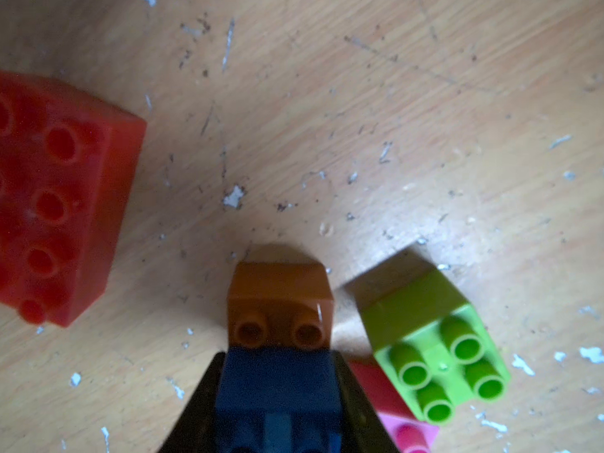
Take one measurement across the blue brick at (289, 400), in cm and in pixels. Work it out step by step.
True size ≈ 3.1 cm
Edge pixels: (216, 400), (340, 400)
Size in the image = 340 - 216 = 124 px
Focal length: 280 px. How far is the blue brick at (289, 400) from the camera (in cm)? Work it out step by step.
Distance = focal length * true size / size in the image = 280 * 3.1 / 124 = 7.0 cm
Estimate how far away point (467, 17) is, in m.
0.071
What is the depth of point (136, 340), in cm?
10.5
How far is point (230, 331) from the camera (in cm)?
8.1
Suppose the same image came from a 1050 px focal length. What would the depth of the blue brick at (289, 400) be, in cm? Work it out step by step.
Distance = focal length * true size / size in the image = 1050 * 3.1 / 124 = 26.2 cm
